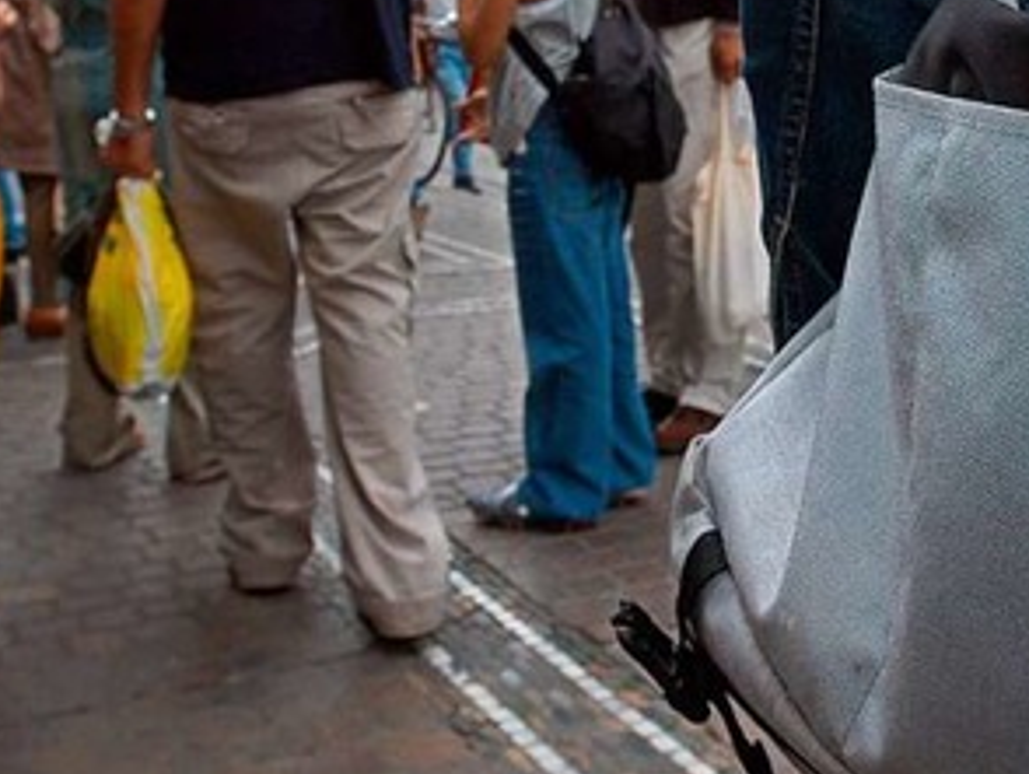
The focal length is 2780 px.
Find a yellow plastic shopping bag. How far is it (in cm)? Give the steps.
Position in the image: (138, 292)
Edge pixels: (138, 180), (141, 394)
Apparent size = sqrt((141 - 138)**2 + (394 - 180)**2) = 214 px
Real size ~ 37.3 cm
Distance from the camera = focal length * real size / apparent size = 2780 * 37.3 / 214 = 484.6 cm
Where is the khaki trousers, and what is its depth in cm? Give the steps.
Position in the image: (362, 316)
Edge pixels: (278, 99), (376, 632)
Apparent size = sqrt((376 - 278)**2 + (632 - 99)**2) = 542 px
Real size ~ 93.6 cm
Distance from the camera = focal length * real size / apparent size = 2780 * 93.6 / 542 = 480.1 cm
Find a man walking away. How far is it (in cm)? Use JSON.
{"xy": [281, 78], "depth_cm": 469.4}
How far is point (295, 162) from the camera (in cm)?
474.0
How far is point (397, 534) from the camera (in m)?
4.775
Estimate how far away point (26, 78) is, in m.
7.112
